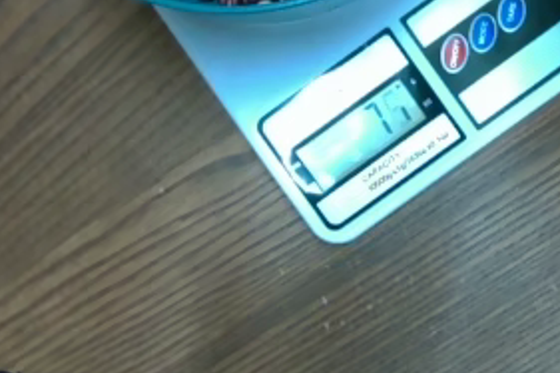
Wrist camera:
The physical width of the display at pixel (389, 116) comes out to 2 centimetres.
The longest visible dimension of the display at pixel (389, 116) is 5 centimetres.
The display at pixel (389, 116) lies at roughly 27 centimetres from the camera.
